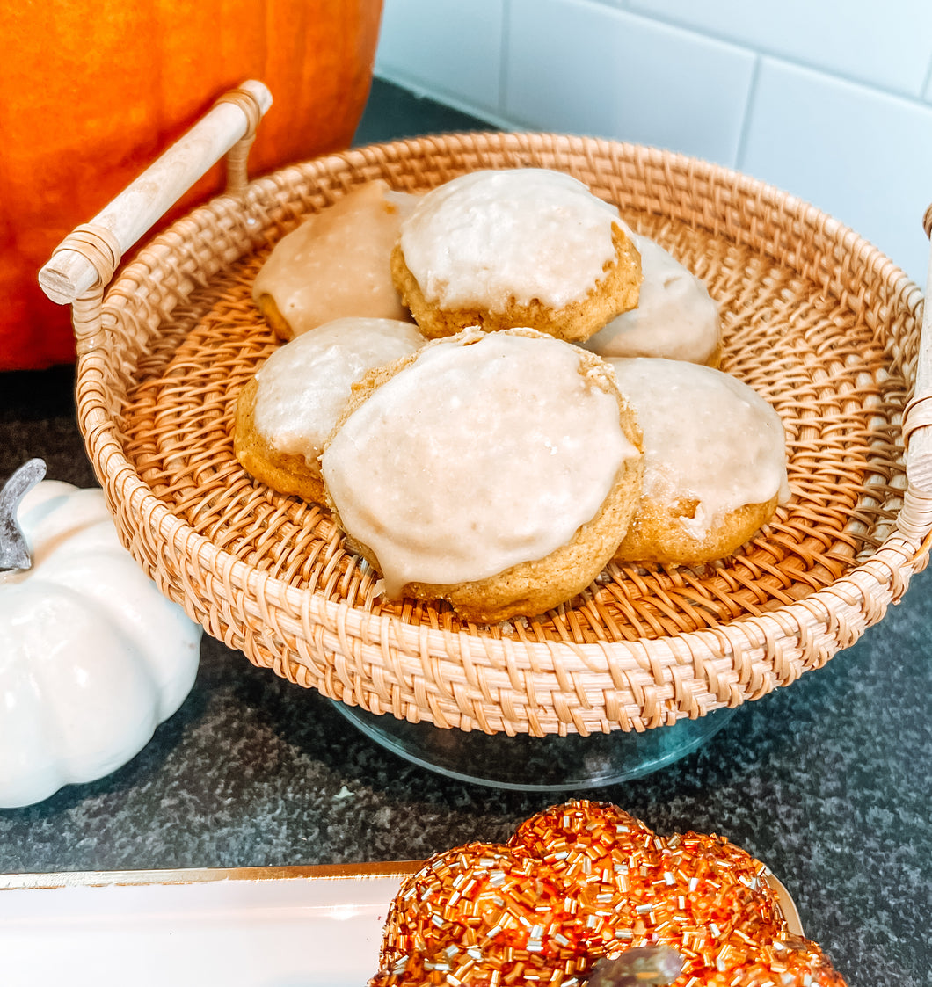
Prompt: Give your best guess for how wide the iced pumpkin cookie at (487, 472) is.
[1] 5.0 cm [2] 3.3 cm [3] 11.9 cm [4] 7.7 cm
Response: [4] 7.7 cm

Prompt: Between the iced pumpkin cookie at (487, 472) and the rattan basket handle at (157, 194), how far is it?
[1] 20.7 cm [2] 30.0 cm [3] 14.3 cm [4] 43.5 cm
Response: [3] 14.3 cm

